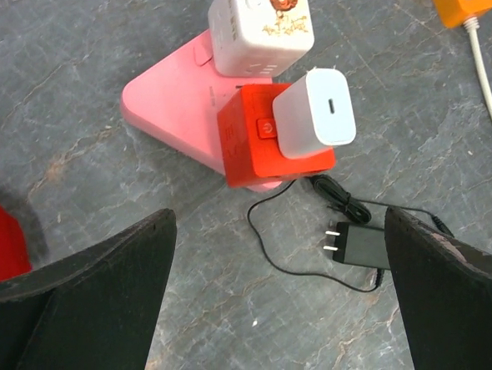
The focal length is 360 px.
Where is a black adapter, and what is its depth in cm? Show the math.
Position in the image: (357, 249)
Endpoints: (355, 264), (362, 225)
Size in the image = √((362 - 355)² + (264 - 225)²) = 40 px
True size ≈ 3.3 cm
Distance from the camera = focal length × true size / size in the image = 360 × 3.3 / 40 = 29.7 cm
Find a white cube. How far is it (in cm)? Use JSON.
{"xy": [258, 10], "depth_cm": 23.2}
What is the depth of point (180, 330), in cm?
28.4
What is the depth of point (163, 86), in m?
0.258
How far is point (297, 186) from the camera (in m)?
0.321
